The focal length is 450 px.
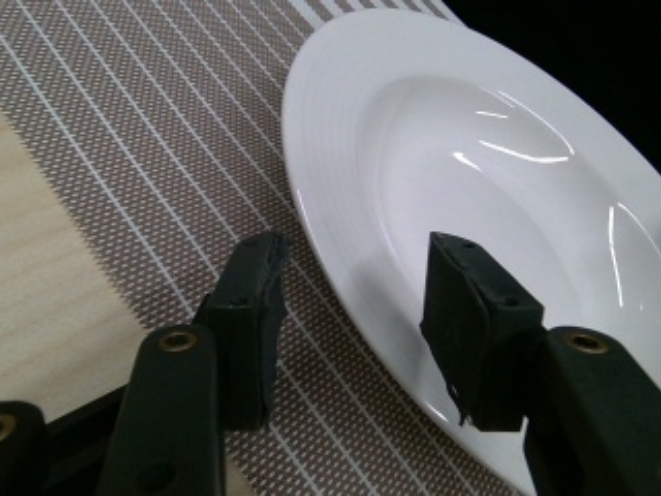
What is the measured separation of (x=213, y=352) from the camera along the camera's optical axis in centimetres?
6.7

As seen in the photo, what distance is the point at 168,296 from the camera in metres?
0.123

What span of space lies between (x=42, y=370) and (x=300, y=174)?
2.97 inches

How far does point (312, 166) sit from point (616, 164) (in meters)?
0.178

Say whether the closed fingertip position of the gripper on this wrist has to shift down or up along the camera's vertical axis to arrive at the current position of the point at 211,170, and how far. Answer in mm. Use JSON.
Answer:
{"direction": "up", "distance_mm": 34}

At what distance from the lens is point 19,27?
149mm

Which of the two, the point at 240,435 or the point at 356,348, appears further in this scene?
the point at 356,348

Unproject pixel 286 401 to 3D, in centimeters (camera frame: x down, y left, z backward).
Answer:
(4.2, 1.2, -12.3)

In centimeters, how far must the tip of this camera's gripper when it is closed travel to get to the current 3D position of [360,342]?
3.7

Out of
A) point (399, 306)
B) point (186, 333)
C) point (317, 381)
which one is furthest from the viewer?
point (317, 381)

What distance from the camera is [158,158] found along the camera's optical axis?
14.6 centimetres

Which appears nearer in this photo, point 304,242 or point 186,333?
point 186,333

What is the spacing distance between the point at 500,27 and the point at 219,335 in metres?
0.388

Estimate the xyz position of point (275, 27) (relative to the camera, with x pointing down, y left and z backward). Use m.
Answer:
(-0.107, 0.027, -0.216)

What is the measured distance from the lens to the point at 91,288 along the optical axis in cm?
11.6

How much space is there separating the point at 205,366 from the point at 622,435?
0.053 metres

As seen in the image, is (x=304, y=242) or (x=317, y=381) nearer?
(x=317, y=381)

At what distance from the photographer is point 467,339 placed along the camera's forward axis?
8.1 centimetres

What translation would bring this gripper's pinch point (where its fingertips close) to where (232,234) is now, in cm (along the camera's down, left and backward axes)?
(-1.2, 3.8, -3.0)

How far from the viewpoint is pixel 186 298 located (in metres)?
0.125

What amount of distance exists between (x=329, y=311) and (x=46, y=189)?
0.297ft

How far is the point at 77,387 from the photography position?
0.103 metres

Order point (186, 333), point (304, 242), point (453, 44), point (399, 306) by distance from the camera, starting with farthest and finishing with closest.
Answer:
1. point (453, 44)
2. point (304, 242)
3. point (399, 306)
4. point (186, 333)

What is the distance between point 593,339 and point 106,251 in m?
0.116

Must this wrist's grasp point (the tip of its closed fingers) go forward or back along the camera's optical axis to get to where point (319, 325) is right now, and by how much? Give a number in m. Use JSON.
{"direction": "forward", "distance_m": 0.026}

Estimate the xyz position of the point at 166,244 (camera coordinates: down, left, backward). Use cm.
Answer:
(-0.1, 4.9, -13.1)

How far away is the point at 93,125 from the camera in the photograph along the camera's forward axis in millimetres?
141
